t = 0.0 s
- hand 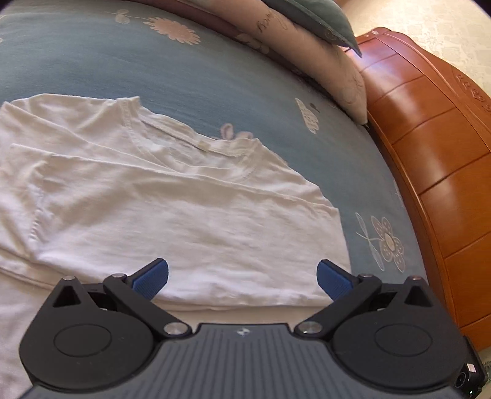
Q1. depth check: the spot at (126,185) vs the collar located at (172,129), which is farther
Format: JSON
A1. {"value": "collar located at (172,129)"}

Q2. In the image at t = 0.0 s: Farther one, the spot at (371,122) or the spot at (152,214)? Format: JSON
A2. {"value": "spot at (371,122)"}

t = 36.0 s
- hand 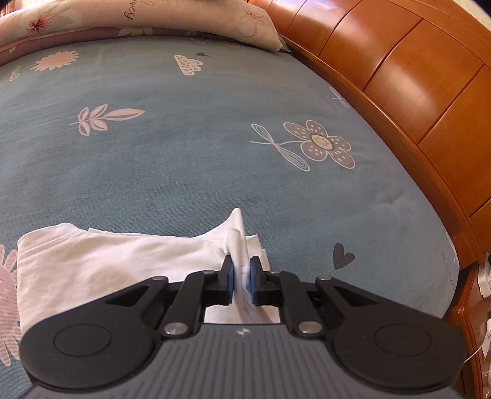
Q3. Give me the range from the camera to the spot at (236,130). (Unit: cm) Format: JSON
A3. {"value_cm": 36.7}

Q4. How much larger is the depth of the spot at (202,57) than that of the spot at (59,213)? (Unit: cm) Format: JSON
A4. {"value_cm": 33.1}

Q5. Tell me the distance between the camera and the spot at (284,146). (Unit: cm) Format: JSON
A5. {"value_cm": 38.4}

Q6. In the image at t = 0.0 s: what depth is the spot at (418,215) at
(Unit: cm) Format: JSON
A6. {"value_cm": 64.8}

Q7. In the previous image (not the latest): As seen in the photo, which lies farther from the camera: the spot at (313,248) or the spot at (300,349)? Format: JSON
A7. {"value": "spot at (313,248)"}

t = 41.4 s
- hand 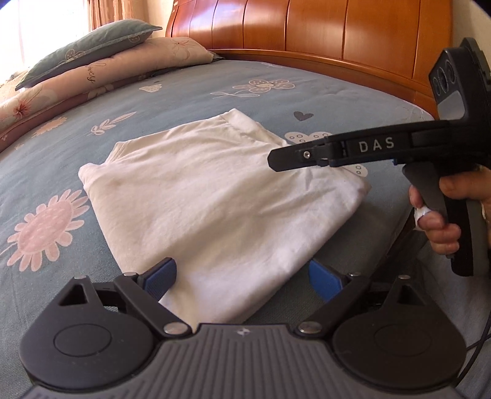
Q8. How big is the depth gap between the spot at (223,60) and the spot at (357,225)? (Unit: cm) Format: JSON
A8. {"value_cm": 77.9}

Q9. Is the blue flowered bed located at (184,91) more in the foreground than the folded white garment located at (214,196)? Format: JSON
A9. {"value": false}

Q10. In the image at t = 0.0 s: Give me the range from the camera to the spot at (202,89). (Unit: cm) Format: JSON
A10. {"value_cm": 32.6}

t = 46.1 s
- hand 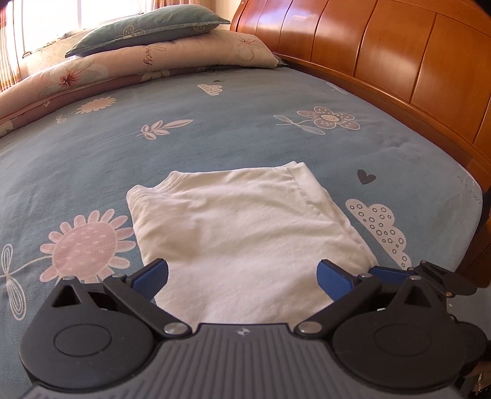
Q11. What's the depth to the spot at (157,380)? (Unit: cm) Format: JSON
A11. {"value_cm": 3.7}

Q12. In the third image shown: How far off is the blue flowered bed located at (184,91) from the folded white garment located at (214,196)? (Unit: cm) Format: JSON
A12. {"value_cm": 49.1}

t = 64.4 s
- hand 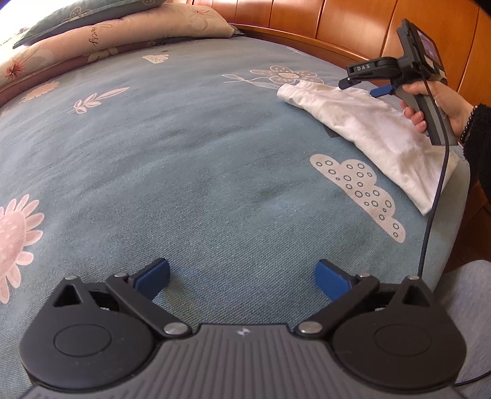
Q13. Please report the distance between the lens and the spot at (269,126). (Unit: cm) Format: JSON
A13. {"value_cm": 27.7}

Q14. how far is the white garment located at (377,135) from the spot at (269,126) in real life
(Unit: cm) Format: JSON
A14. {"value_cm": 14.7}

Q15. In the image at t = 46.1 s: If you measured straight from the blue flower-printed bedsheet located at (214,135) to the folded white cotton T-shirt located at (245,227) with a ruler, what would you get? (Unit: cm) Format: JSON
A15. {"value_cm": 25.1}

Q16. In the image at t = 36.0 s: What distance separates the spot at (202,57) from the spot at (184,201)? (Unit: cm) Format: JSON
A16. {"value_cm": 49.1}

